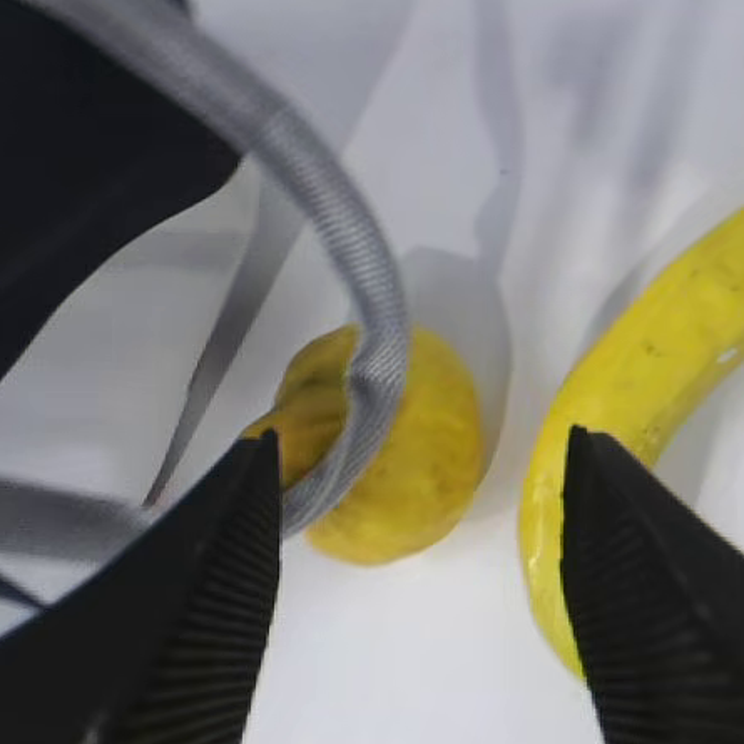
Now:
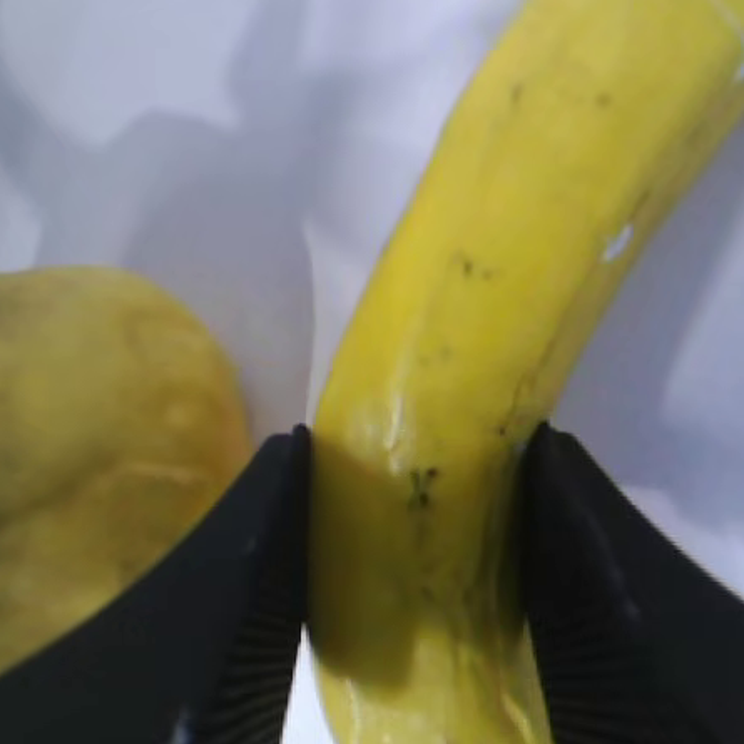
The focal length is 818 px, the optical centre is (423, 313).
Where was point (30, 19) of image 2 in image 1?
[470, 75]
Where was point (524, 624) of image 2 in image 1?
moved
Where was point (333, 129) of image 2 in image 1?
[646, 165]
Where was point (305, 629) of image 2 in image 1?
on the gripper
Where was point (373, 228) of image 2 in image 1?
[660, 221]
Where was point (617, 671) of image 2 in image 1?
on the gripper
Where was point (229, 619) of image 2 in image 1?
on the gripper
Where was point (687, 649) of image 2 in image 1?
on the gripper
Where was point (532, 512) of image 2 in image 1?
on the gripper
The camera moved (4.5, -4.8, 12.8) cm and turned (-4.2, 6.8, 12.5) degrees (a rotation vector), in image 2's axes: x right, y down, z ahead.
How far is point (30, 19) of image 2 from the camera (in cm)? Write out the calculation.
Match in image 1: (470, 75)
Lens distortion: small
With the camera's turn undone = (470, 75) rotated by (4.2, -6.8, -12.5) degrees = (313, 14)
Disparity in x = 313 - 30 = 283 px
Pixels from centre = 313 - 423 = -110 px
Depth = (focal length * move right - pixels from centre * move ahead) / disparity = (818 * 4.5 - (-110) * 12.8) / 283 = (3681 - (-1408)) / 283 = 5089 / 283 = 18.0 cm
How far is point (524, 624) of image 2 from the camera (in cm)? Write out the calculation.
Match in image 1: it moved, so can't triangulate
Depth by eye: about 11.2 cm
